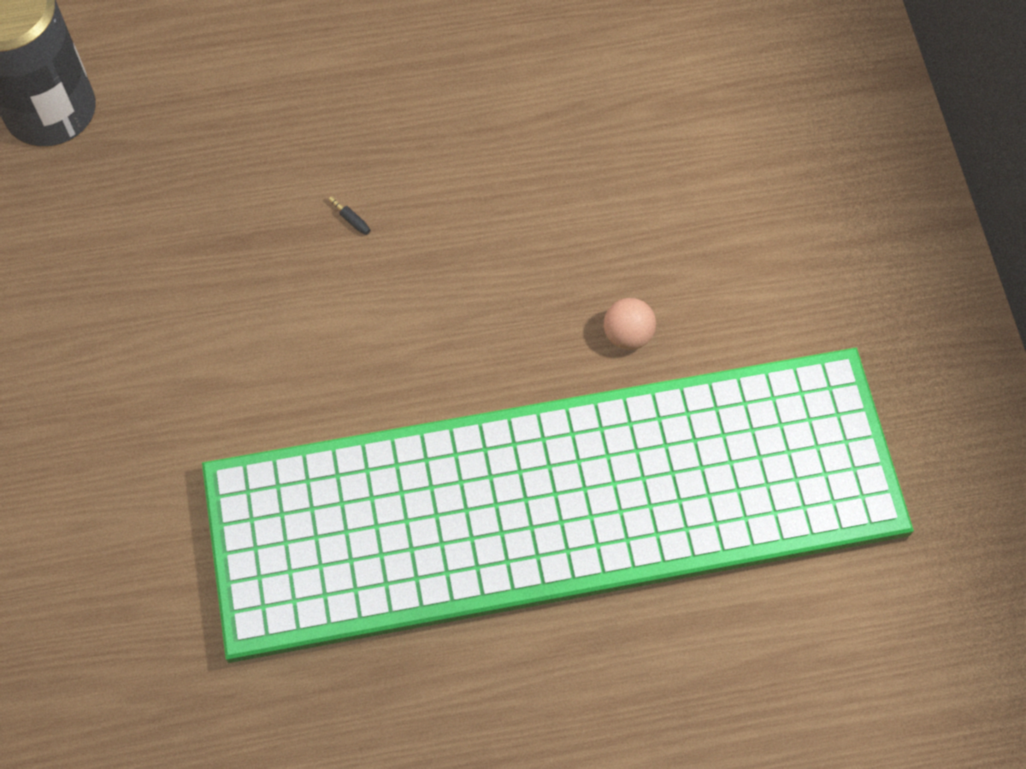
> What is the distance between the camera and pixel (369, 208)? I need it in mm. Tell me briefly.
1092 millimeters, roughly.
> From where this photo was taken, how far away is the plug at (351, 217)? I need it in mm. Tell me briefly.
It's about 1080 millimeters away.
> The keyboard at (548, 503) is how far from the camera? I need it in mm. Tell me briefly.
Approximately 987 millimeters.
> How far is pixel (452, 484) from me, looking through this camera? I need it in mm. Tell me briefly.
The depth is 995 millimeters.
> Is the ball at (629, 324) less than 2000 millimeters away from where the picture was taken? Yes or no?
yes
> How far from the camera would you say pixel (899, 469) is? I need it in mm. Tell me briefly.
Roughly 1016 millimeters from the viewpoint.
> Has pixel (604, 217) got more than 2000 millimeters of space between it and the camera? Yes or no?
no
